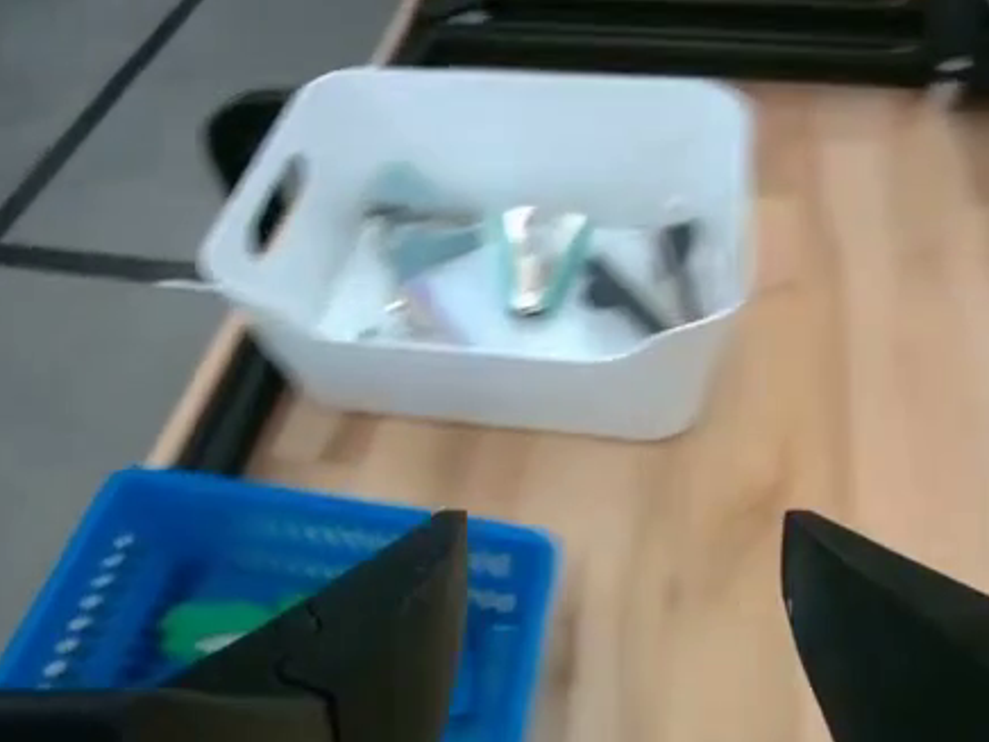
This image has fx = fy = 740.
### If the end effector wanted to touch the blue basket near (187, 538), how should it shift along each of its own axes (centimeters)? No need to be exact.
14 cm to the left; 7 cm down; 13 cm forward

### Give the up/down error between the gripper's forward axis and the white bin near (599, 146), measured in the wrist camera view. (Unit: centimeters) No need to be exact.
6 cm up

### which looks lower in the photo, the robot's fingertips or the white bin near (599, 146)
the robot's fingertips

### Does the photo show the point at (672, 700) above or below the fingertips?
below

